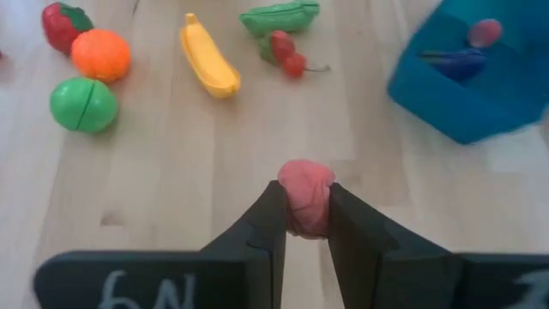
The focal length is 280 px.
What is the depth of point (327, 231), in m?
0.10
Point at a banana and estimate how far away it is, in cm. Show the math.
Position in the image: (218, 75)
Opposite edges: (192, 67), (217, 48)
Span in the image = √((217 - 192)² + (67 - 48)²) = 31 px
Physical span ≈ 3.2 cm
Distance = focal length × physical span / span in the image = 280 × 3.2 / 31 = 28.9 cm
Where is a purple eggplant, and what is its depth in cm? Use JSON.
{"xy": [458, 64], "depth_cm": 29.9}
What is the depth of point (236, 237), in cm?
6.2
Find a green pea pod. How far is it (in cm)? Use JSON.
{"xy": [288, 17], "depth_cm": 31.1}
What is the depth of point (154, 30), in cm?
32.0
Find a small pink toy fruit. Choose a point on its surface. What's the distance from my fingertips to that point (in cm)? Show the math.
Where the fingertips would meet: pixel (301, 201), depth ≈ 10.9 cm
Small pink toy fruit: pixel (486, 30), depth ≈ 32.1 cm
Forward = object depth - fingertip depth = 32.1 - 10.9 = 21.2 cm
Right of the fingertips ≈ 23.7 cm
Down from the fingertips ≈ -16.2 cm
Distance = √(forward² + right² + down²) = √(21.2² + 23.7² + (-16.2)²) = 35.7 cm
